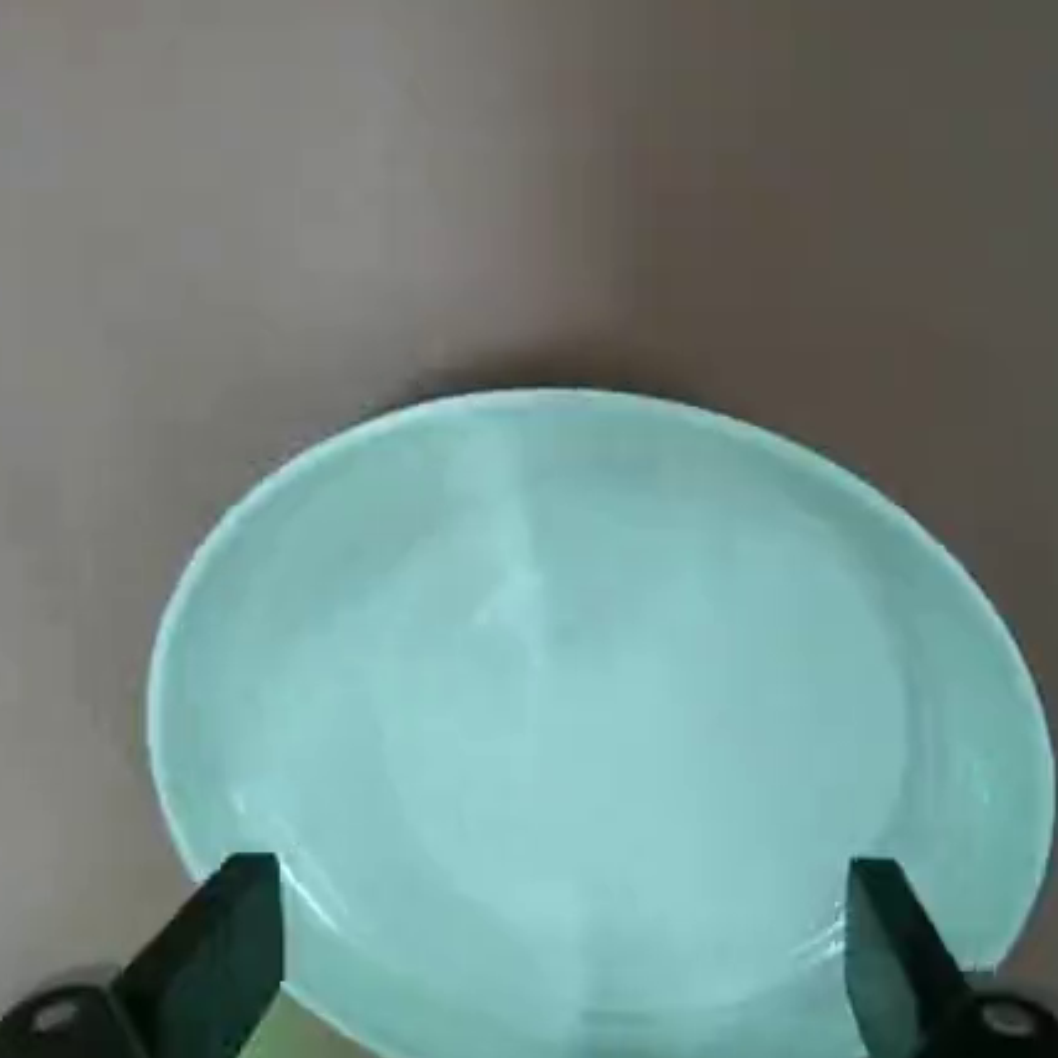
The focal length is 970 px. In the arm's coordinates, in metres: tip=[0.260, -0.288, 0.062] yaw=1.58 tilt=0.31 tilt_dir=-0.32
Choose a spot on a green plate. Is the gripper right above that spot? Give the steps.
Green plate: at (598, 744)
Spot straight below the gripper: (618, 665)
Offset right in the picture ≈ -0.005 m
Offset up in the picture ≈ -0.022 m
Picture right, in the arm's axes = (cos(yaw), sin(yaw)) = (cos(1.58), sin(1.58)) = (-0.009, 1.000)
Picture up, in the arm's axes = (-sin(yaw), cos(yaw)) = (-1.000, -0.009)
Move = offset right × picture right + offset up × picture up = -0.005 × (-0.009, 1.000) + (-0.022) × (-1.000, -0.009) = (0.022, -0.005) m
Goal = tip + move = (0.260, -0.288) + (0.022, -0.005) = (0.282, -0.293) m
Length of the move = √(0.022² + (-0.005)²) = 0.023 m
Lined up (within 0.02 m)? 0.023 ≥ 0.02, so no
